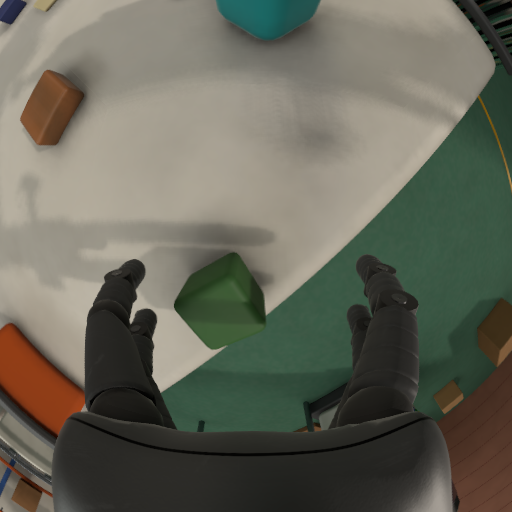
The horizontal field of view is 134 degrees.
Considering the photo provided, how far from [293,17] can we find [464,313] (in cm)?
231.3

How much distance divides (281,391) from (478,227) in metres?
1.977

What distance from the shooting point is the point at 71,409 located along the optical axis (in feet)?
0.701

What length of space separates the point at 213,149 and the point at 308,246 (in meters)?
0.106

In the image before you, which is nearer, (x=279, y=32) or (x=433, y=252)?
(x=279, y=32)

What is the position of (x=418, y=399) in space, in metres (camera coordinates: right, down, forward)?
(2.016, 1.780, 1.770)

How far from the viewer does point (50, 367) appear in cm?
23.4

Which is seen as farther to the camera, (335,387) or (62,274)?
(335,387)

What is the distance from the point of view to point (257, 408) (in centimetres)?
157.5

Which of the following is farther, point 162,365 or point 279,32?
point 162,365

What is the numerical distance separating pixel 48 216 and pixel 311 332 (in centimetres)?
133.5

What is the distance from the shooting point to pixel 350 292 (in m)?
1.159

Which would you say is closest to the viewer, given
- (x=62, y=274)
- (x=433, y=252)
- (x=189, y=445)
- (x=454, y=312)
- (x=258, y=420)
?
(x=189, y=445)

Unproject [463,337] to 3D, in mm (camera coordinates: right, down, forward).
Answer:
(2123, 834, 1411)

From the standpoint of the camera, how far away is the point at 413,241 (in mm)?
1051

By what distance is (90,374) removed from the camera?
1.54 inches

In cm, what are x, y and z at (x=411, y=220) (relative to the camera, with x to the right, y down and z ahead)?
(87.4, -20.0, 100.7)

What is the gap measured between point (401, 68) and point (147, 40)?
0.225m

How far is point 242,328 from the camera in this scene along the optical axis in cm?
14.1

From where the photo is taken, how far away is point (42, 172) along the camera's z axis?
141 mm

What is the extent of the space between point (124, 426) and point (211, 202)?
0.152m

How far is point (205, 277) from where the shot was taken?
0.147 m

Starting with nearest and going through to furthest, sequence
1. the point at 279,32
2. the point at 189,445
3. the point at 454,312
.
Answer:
the point at 189,445
the point at 279,32
the point at 454,312
